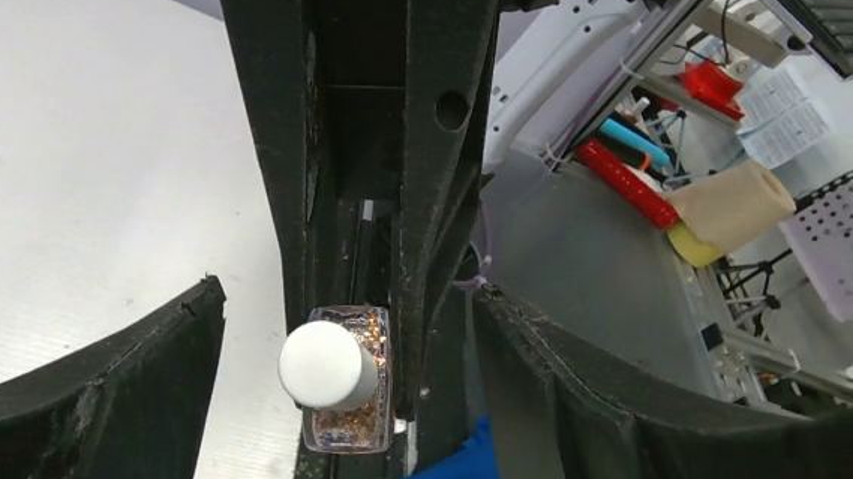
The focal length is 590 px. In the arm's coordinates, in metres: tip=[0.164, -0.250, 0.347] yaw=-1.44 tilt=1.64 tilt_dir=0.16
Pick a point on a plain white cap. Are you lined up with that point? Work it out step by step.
Plain white cap: pixel (329, 373)
Spot straight below the gripper: (352, 298)
Offset right in the image ≈ -0.013 m
Offset up in the image ≈ -0.039 m
Image right, in the arm's axes = (cos(yaw), sin(yaw)) = (cos(-1.44), sin(-1.44)) = (0.130, -0.991)
Image up, in the arm's axes = (-sin(yaw), cos(yaw)) = (0.991, 0.130)
Move = offset right × image right + offset up × image up = -0.013 × (0.130, -0.991) + (-0.039) × (0.991, 0.130) = (-0.040, 0.008) m
Target = tip + move = (0.164, -0.250) + (-0.040, 0.008) = (0.124, -0.242) m
Distance to move = √((-0.040)² + 0.008²) = 0.041 m
Lined up (within 0.02 m)? 0.041 ≥ 0.02, so no
